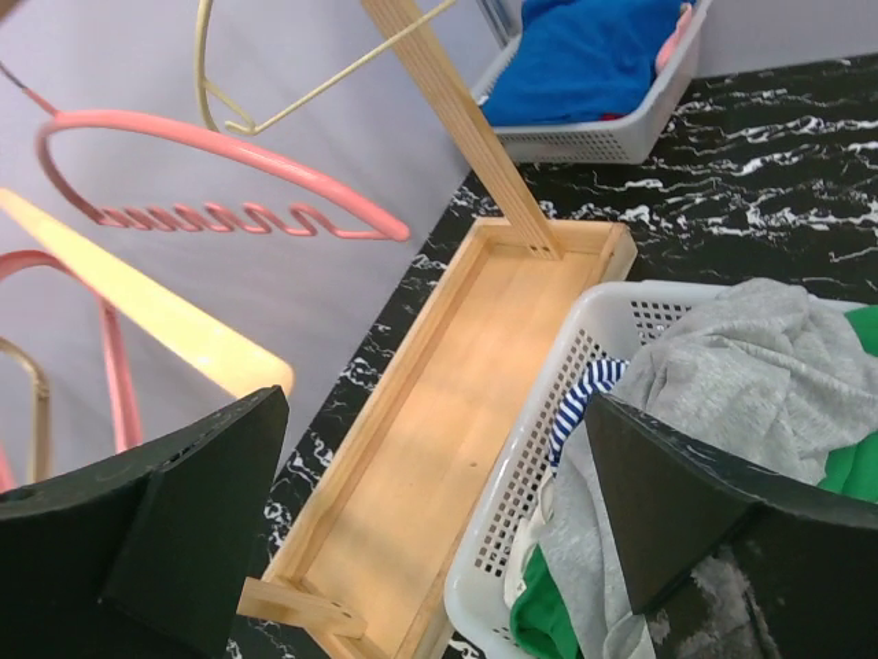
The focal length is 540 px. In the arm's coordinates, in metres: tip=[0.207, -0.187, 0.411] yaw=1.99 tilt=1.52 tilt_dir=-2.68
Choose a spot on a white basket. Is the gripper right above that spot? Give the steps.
White basket: at (542, 426)
Where the gripper would land: (697, 618)
Offset right in the picture ≈ -0.087 m
Offset up in the picture ≈ 0.161 m
Picture right, in the arm's axes = (cos(yaw), sin(yaw)) = (cos(1.99), sin(1.99)) = (-0.407, 0.913)
Picture up, in the arm's axes = (-sin(yaw), cos(yaw)) = (-0.913, -0.407)
Move = offset right * picture right + offset up * picture up = -0.087 * (-0.407, 0.913) + 0.161 * (-0.913, -0.407) = (-0.112, -0.145) m
New position = tip + move = (0.207, -0.187) + (-0.112, -0.145) = (0.095, -0.332) m
Length of the move = sqrt((-0.112)^2 + (-0.145)^2) = 0.183 m
Lined up (within 0.02 m)? 0.183 >= 0.02, so no
